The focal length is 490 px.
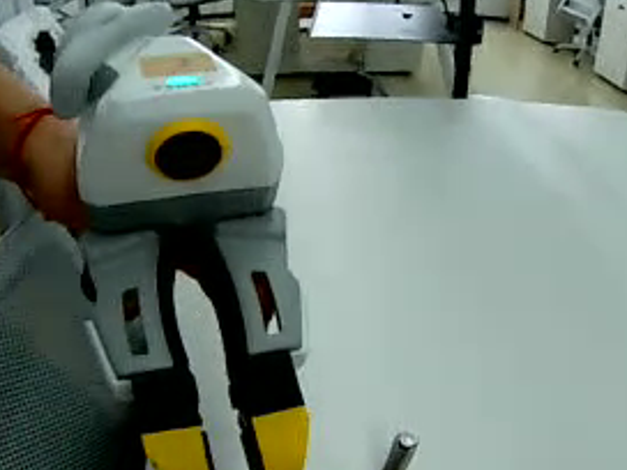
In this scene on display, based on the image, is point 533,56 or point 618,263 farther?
point 533,56

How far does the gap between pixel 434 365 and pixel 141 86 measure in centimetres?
33.1

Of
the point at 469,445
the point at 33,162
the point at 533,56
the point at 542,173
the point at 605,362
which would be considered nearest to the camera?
the point at 33,162

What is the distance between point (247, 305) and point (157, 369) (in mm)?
42

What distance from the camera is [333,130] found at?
28.46 inches

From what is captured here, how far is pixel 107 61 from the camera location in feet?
0.511

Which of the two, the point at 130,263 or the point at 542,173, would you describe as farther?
the point at 542,173

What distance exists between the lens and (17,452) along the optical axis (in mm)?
242

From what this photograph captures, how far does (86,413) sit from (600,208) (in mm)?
645

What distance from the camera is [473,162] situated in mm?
661

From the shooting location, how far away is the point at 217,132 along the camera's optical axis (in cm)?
15.5

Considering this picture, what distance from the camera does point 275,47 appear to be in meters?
2.090

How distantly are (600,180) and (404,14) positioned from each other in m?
0.603

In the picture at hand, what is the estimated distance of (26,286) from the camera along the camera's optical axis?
0.981 ft

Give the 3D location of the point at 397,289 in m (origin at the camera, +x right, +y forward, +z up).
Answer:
(0.081, 0.460, -0.051)

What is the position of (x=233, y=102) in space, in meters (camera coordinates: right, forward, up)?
(-0.025, 0.151, 0.043)

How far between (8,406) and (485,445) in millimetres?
339

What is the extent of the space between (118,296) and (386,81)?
3.126 metres

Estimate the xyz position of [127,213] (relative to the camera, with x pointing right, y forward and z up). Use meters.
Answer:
(-0.068, 0.171, 0.009)

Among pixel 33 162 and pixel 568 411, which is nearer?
pixel 33 162

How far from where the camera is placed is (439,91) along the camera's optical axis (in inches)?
116.41

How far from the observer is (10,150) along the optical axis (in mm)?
221

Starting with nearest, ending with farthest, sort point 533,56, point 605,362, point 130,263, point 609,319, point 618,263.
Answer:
point 130,263 < point 605,362 < point 609,319 < point 618,263 < point 533,56
